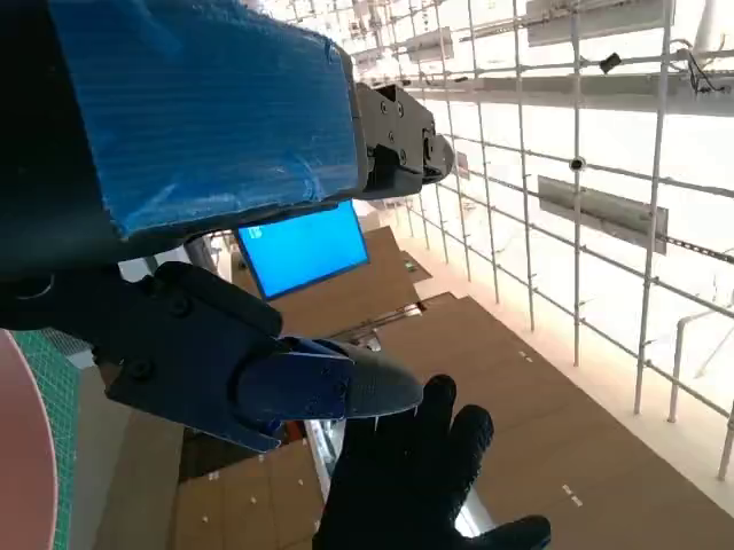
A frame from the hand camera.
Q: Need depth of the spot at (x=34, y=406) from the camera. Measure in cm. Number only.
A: 27.2
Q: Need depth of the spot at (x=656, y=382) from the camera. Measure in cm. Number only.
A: 301.8
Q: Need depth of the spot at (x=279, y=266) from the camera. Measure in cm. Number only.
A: 137.1
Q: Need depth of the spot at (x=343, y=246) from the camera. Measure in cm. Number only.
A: 143.1
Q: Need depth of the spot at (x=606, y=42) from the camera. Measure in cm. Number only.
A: 272.1
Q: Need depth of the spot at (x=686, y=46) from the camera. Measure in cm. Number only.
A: 225.5
